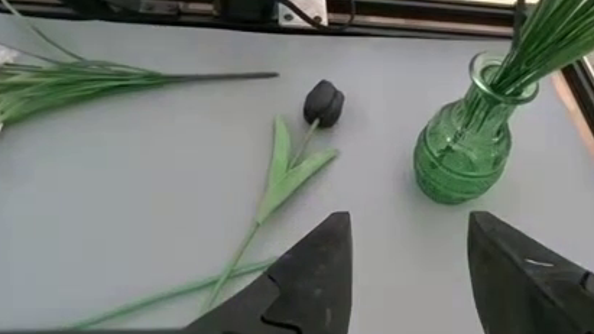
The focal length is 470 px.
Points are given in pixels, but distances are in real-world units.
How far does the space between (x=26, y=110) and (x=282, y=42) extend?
237 mm

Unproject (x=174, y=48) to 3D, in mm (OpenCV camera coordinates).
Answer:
(-119, -118, 481)

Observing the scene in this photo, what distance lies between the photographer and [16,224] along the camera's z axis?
0.37 meters

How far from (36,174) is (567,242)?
1.451ft

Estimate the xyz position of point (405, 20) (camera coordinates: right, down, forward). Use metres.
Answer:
(0.128, -0.173, 0.536)

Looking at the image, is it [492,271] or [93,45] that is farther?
[93,45]

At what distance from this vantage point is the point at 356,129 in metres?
0.44

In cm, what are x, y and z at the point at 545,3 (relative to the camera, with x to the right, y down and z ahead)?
(13.7, -9.0, 23.8)

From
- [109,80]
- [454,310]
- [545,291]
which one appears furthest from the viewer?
[109,80]

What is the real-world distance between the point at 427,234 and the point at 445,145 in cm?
8.0

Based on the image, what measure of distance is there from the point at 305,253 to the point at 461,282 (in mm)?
318

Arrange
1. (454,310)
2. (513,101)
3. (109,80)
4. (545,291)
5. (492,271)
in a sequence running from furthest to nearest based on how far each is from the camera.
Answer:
(109,80) > (454,310) > (513,101) > (492,271) > (545,291)

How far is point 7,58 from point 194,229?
22.4 centimetres

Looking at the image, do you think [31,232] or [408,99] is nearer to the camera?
[31,232]

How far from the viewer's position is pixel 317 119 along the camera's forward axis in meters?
0.43

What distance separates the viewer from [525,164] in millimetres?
432

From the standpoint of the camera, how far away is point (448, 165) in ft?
1.16

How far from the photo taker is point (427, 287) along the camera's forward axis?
1.172ft

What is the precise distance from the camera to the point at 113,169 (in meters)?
0.40

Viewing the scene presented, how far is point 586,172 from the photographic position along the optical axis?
430 mm

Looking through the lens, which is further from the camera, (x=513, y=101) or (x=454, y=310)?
(x=454, y=310)

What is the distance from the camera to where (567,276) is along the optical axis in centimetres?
6.8

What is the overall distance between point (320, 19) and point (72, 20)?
245mm
